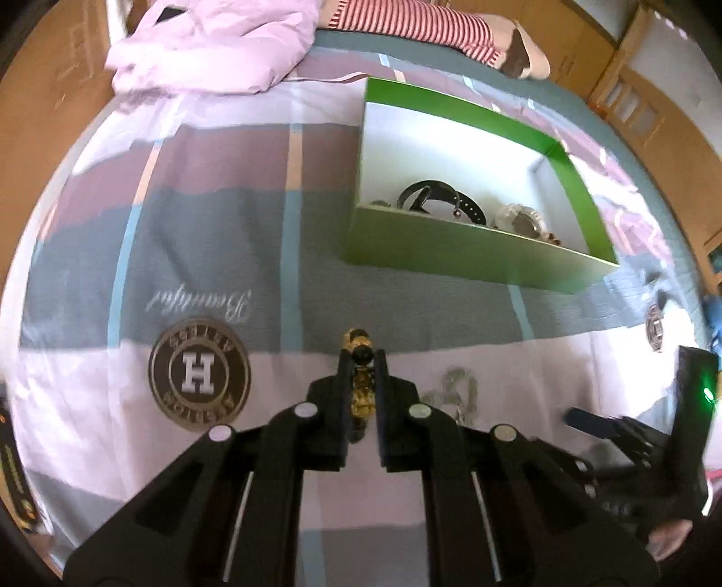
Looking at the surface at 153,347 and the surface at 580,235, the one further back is the surface at 580,235.
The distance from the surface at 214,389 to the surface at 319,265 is 12.4 cm.
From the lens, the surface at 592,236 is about 23.0 cm away.
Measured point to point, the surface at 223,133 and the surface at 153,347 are 26.0 cm apart.
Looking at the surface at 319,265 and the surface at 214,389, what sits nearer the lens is the surface at 214,389.
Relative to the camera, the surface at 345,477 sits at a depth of 15.5 cm.
